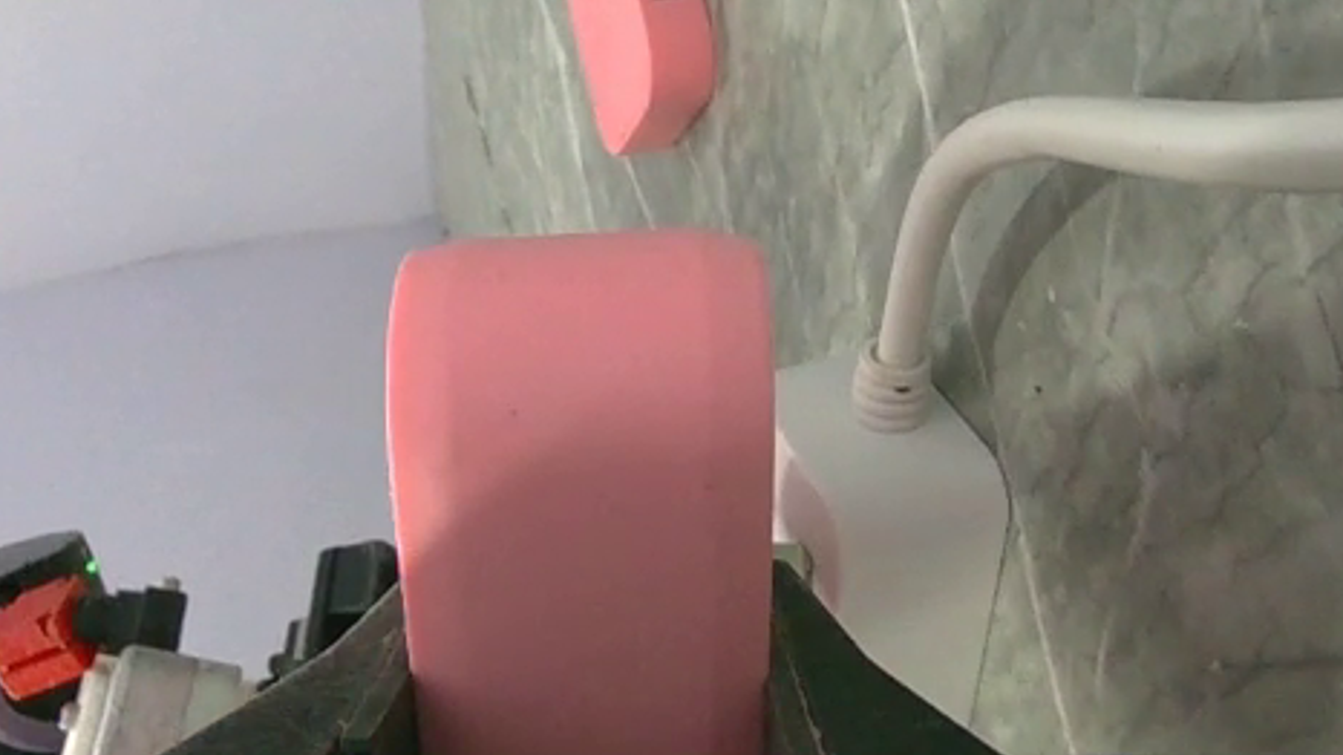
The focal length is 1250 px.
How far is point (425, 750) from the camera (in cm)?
10.6
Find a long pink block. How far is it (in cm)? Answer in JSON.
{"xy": [574, 344], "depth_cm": 10.0}
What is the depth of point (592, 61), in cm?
33.7
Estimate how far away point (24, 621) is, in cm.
30.0
